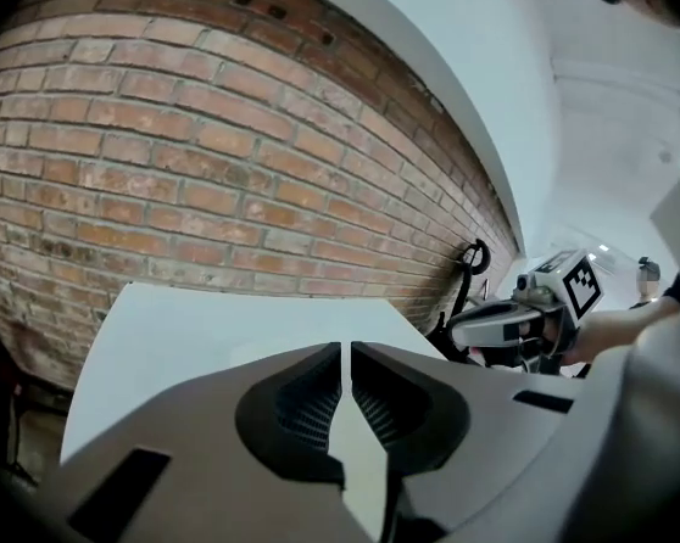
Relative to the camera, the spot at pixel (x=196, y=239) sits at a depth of 328 millimetres.
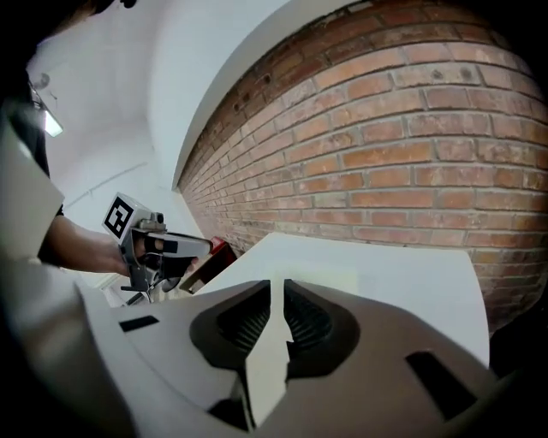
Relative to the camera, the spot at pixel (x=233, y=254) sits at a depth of 1405 millimetres.
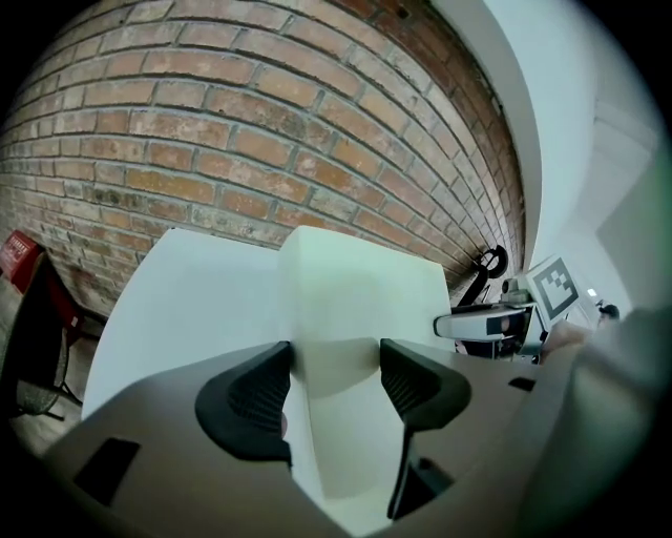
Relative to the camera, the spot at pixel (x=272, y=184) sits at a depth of 291 millimetres.
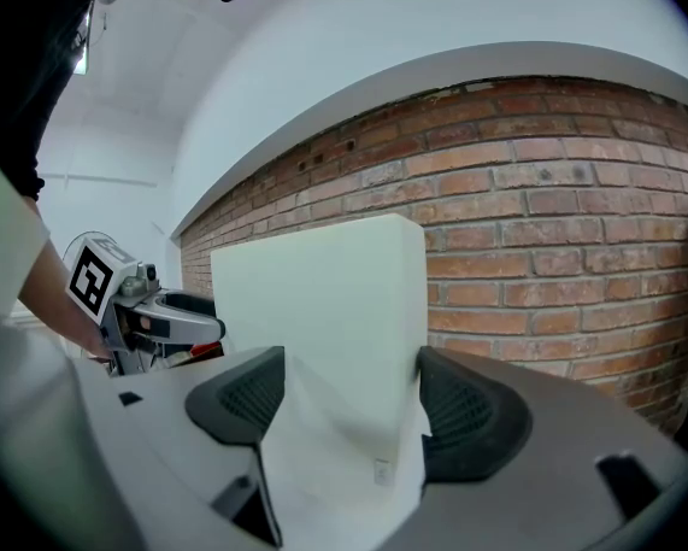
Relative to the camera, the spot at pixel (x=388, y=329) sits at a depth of 75 millimetres.
